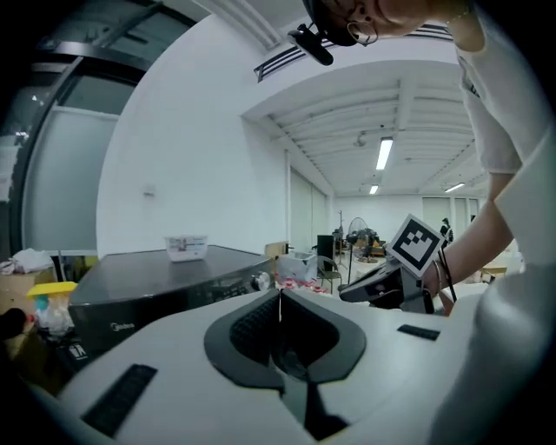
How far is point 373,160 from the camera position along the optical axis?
8.217ft

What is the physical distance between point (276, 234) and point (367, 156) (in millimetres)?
2690

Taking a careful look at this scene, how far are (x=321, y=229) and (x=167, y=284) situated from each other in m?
4.696

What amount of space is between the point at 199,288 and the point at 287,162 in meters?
2.436

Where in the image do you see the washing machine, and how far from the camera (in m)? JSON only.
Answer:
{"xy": [165, 282], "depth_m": 0.227}

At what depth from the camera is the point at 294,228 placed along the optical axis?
9.432 ft

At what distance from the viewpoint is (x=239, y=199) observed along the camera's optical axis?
143.8cm

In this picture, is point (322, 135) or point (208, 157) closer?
point (208, 157)

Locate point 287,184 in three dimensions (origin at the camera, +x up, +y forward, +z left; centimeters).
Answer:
(71.1, 228.3, -20.4)

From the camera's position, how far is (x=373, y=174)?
10.481ft

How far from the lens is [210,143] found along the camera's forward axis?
1.098 m

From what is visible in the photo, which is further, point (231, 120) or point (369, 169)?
point (369, 169)

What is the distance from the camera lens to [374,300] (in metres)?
0.181

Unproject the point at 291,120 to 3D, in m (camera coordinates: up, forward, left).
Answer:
(1.639, 1.736, -0.247)

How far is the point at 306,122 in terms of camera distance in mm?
1732

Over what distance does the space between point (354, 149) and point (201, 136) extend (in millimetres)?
2747

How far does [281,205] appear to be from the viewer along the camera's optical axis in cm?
215.5

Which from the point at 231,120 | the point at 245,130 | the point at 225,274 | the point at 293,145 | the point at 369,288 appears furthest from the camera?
the point at 293,145
